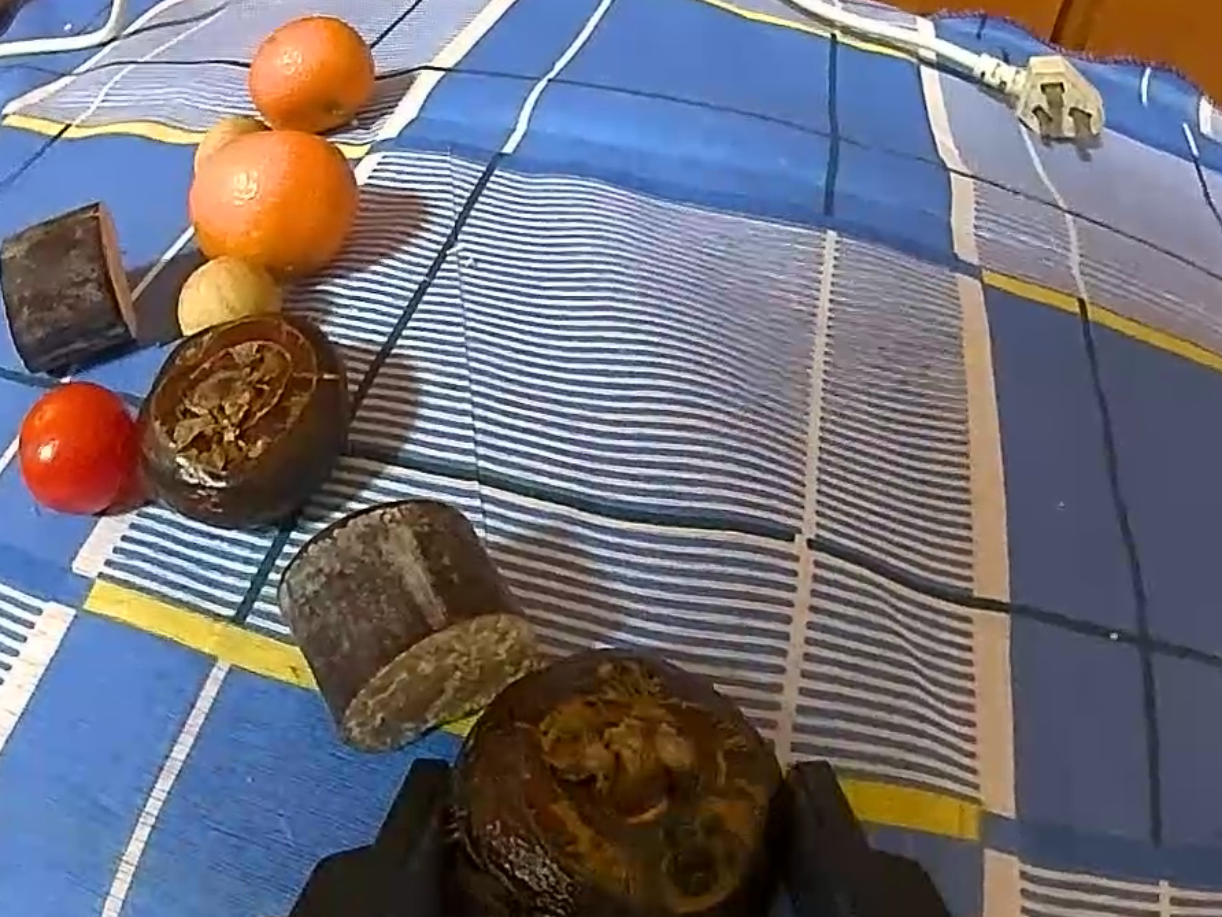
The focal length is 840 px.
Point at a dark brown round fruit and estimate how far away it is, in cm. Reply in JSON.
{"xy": [610, 809], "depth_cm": 10.0}
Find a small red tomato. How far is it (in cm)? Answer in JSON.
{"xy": [77, 432], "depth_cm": 13.2}
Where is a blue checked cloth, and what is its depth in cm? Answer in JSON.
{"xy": [1196, 585], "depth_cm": 15.9}
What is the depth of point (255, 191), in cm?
16.4
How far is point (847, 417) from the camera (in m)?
0.17
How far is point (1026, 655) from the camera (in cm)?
14.6
